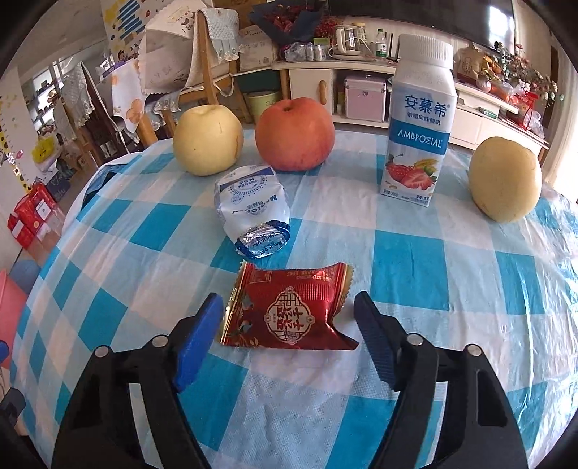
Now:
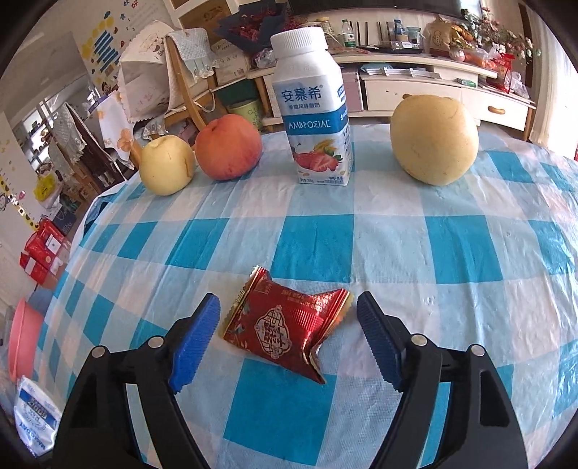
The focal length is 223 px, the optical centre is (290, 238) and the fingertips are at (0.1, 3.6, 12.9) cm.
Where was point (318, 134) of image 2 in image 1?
[424, 150]
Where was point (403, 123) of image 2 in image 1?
[492, 162]
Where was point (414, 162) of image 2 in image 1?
[492, 199]
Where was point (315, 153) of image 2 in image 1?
[414, 168]
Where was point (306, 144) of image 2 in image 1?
[408, 157]
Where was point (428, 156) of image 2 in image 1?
[508, 197]
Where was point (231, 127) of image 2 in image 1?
[312, 112]
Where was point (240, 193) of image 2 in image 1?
[310, 191]
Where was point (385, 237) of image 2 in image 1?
[470, 267]
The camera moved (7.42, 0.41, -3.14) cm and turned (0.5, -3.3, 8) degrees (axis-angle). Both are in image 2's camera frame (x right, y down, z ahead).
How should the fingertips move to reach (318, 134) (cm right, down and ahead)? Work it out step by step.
Same point in image 1: (424, 150)
Lens distortion: too large to triangulate
Estimated depth ≈ 15.6 cm
Right of the camera ≈ 2.1 cm
Down from the camera ≈ -8.0 cm
From the fingertips = (right, down, depth) − fingertips = (2.1, -8.0, 15.6) − (0.1, 3.6, 12.9) = (2.0, -11.6, 2.7) cm
If I closed now, would that point be between the fingertips? no
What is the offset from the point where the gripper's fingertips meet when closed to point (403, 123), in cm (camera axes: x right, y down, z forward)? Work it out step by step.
Same point in image 1: (492, 162)
Lens distortion: too large to triangulate
Estimated depth ≈ 14.1 cm
Right of the camera ≈ 8.8 cm
Down from the camera ≈ -9.1 cm
From the fingertips = (right, down, depth) − fingertips = (8.8, -9.1, 14.1) − (0.1, 3.6, 12.9) = (8.7, -12.7, 1.2) cm
If I closed now, would that point be between the fingertips? no
